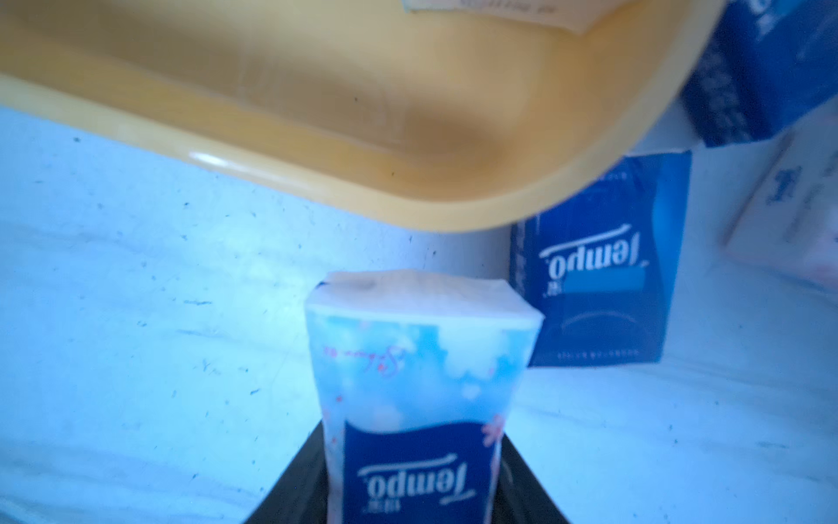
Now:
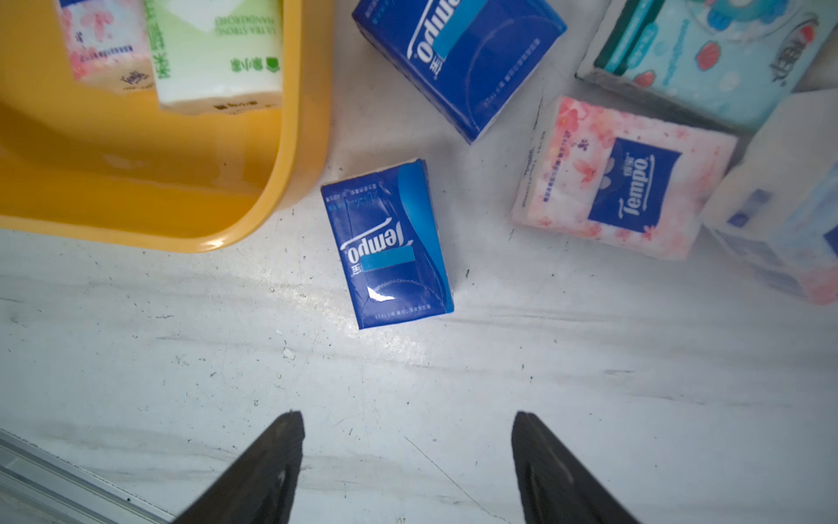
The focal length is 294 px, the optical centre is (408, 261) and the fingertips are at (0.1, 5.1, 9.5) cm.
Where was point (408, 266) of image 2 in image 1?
[629, 296]
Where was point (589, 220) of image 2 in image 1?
out of view
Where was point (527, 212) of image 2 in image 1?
[805, 250]
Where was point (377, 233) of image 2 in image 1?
[603, 242]
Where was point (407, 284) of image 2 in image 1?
[618, 318]
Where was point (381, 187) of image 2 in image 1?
[632, 179]
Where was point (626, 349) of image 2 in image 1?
[789, 420]
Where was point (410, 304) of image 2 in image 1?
[612, 345]
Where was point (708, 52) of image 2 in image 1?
out of view
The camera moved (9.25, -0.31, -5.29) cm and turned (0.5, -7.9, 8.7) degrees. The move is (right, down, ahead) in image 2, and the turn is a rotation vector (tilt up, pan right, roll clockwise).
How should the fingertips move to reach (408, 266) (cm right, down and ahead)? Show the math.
Match in image 1: (629, 296)
Lens distortion: small
With the camera's turn undone = (629, 296) rotated by (-0.5, 7.9, -8.7) degrees = (704, 262)
Disparity in x = 704 - 408 = 296 px
Pixels from centre = 704 - 408 = 296 px
Depth = (focal length * move right - pixels from centre * move ahead) / disparity = (294 * 9.25 - 296 * (-5.29)) / 296 = (2719.5 - (-1565.84)) / 296 = 4285.34 / 296 = 14.5 cm
Right of the camera = (x - centre x) * depth / focal length = (408 - 408) * 14.5 / 294 = 0.0 cm
Down from the camera = (y - centre y) * depth / focal length = (266 - 261) * 14.5 / 294 = 0.2 cm
Offset = (right, down, depth) - fingertips = (0.0, 0.2, 14.5) - (0.1, 5.1, 9.5) = (-0.1, -4.9, 5.0) cm
Between the fingers? no
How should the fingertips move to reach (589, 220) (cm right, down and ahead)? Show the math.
Match in image 1: out of view, so can't triangulate
Estimated depth ≈ 13.0 cm
Right of the camera = (x - centre x) * depth / focal length = (589 - 408) * 13.0 / 294 = 8.0 cm
Down from the camera = (y - centre y) * depth / focal length = (220 - 261) * 13.0 / 294 = -1.8 cm
Offset = (right, down, depth) - fingertips = (8.0, -1.8, 13.0) - (0.1, 5.1, 9.5) = (7.9, -6.9, 3.5) cm
Between the fingers? no
